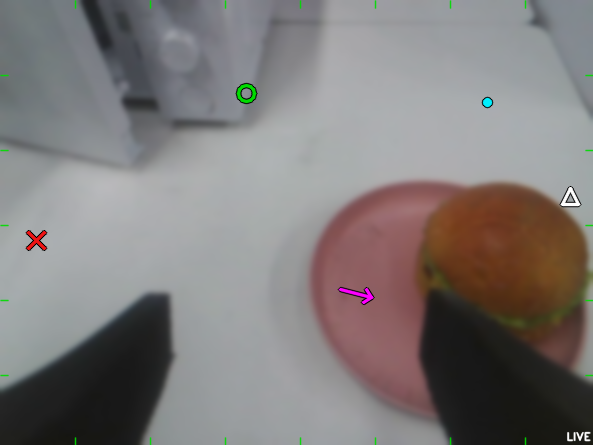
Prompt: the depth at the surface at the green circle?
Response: about 20.9 inches

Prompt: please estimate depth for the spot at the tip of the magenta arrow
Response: about 15.3 inches

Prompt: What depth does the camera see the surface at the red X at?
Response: about 17.6 inches

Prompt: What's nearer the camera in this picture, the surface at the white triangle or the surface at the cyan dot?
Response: the surface at the white triangle

